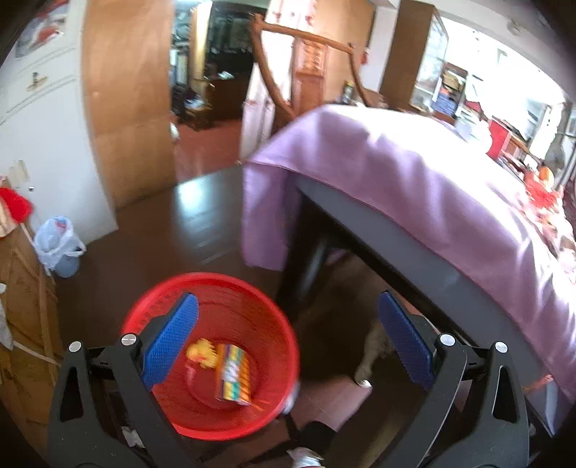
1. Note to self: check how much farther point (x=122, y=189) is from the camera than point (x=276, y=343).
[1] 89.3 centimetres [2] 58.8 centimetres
1
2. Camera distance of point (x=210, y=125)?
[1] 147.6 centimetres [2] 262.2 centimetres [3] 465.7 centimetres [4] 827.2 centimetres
2
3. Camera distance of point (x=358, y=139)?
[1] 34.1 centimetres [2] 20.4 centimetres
2
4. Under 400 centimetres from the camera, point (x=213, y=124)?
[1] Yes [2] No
1
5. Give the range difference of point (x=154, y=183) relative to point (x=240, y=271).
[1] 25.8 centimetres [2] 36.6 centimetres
2
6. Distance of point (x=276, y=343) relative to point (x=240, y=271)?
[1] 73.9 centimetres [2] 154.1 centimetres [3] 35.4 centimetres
1
